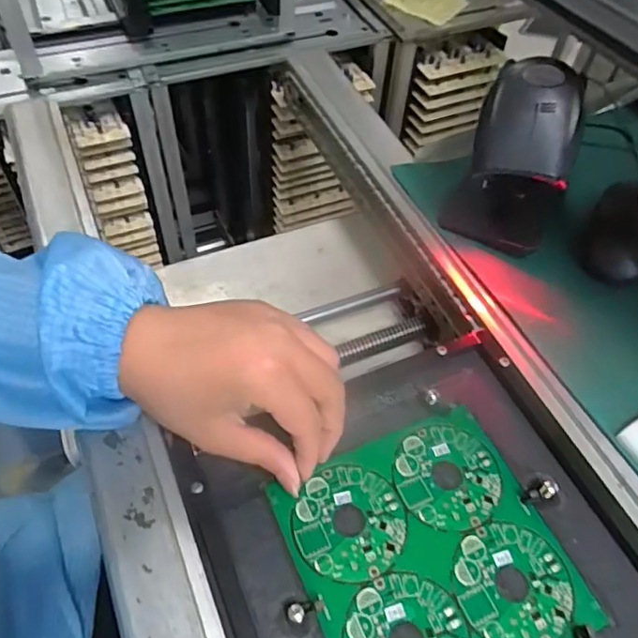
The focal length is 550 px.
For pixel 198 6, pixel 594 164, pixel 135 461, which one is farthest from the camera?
pixel 198 6

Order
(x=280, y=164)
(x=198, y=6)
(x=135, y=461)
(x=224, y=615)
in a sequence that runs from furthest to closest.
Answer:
1. (x=280, y=164)
2. (x=198, y=6)
3. (x=135, y=461)
4. (x=224, y=615)

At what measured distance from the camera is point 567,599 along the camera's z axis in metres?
0.308

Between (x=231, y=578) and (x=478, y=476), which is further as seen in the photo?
(x=478, y=476)

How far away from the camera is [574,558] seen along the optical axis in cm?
32.4

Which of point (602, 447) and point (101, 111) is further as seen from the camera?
point (101, 111)

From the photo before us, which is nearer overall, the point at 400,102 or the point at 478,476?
the point at 478,476

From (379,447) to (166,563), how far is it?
0.468 feet

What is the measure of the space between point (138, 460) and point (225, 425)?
0.220ft

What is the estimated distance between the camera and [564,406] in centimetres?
37.6

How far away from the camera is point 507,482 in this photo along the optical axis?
0.346 metres

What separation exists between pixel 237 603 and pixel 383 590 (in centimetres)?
8.0

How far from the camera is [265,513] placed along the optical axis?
0.329m

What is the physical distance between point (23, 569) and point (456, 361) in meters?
0.363

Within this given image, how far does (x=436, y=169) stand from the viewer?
50.0cm

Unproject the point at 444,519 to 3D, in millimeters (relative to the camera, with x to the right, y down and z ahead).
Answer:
(75, 120, 331)

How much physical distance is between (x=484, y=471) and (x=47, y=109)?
0.503 m

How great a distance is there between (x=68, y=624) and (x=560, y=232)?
48.3 cm

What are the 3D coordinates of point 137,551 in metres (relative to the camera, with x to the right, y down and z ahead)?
(-0.099, 0.126, 0.301)

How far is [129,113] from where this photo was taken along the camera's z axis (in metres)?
0.662

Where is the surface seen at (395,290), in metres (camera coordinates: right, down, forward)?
(0.072, -0.027, 0.519)

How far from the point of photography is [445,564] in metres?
0.316

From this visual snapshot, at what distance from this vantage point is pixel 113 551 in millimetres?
302
